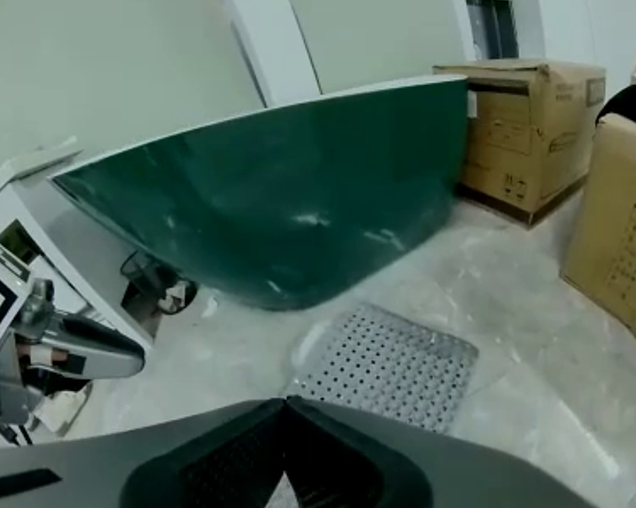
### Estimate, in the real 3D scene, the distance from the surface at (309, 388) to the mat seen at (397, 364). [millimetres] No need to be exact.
218 millimeters

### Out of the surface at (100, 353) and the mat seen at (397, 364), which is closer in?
The surface at (100, 353)

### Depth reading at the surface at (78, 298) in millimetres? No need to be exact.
614 millimeters

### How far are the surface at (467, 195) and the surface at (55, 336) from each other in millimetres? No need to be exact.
1277 millimeters

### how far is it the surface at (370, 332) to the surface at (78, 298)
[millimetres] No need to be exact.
909 millimeters

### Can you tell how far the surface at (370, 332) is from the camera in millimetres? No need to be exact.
651 millimeters

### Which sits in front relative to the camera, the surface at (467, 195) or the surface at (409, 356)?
The surface at (409, 356)

